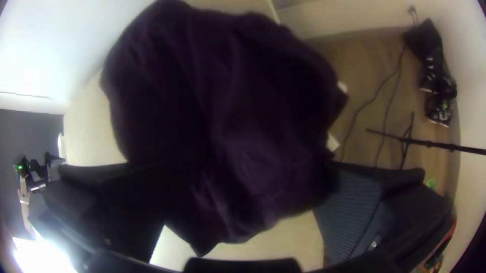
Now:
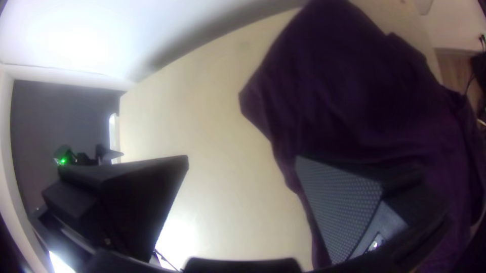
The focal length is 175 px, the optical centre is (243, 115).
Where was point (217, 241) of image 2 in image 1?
hidden
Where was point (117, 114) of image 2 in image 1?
[62, 133]
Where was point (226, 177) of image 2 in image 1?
[124, 159]
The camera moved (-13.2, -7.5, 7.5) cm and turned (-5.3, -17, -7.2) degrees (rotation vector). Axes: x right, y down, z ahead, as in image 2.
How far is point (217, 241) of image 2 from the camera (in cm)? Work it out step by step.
Match in image 1: hidden, so can't triangulate
Depth ≈ 31.2 cm
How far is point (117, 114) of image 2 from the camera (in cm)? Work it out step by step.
Match in image 1: (62, 133)
Lens distortion: too large to triangulate
Depth ≈ 83.8 cm
